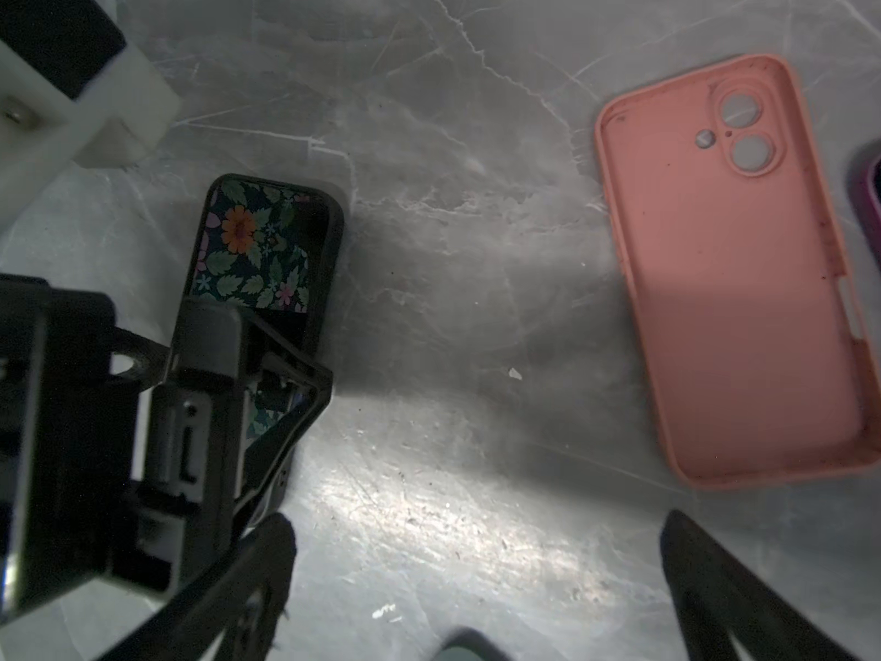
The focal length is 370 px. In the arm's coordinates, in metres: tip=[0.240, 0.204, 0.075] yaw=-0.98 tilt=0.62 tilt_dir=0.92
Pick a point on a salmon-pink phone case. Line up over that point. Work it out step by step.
Salmon-pink phone case: at (770, 407)
Where the gripper would land: (502, 464)
Offset right in the picture ≈ 0.103 m
Offset up in the picture ≈ 0.024 m
Picture right, in the arm's axes = (cos(yaw), sin(yaw)) = (cos(-0.98), sin(-0.98)) = (0.557, -0.830)
Picture up, in the arm's axes = (-sin(yaw), cos(yaw)) = (0.830, 0.557)
Move = offset right × picture right + offset up × picture up = 0.103 × (0.557, -0.830) + 0.024 × (0.830, 0.557) = (0.077, -0.072) m
Goal = tip + move = (0.240, 0.204) + (0.077, -0.072) = (0.317, 0.132) m
Length of the move = √(0.077² + (-0.072)²) = 0.105 m
Lined up before the move (within 0.02 m)? 0.105 ≥ 0.02, so no
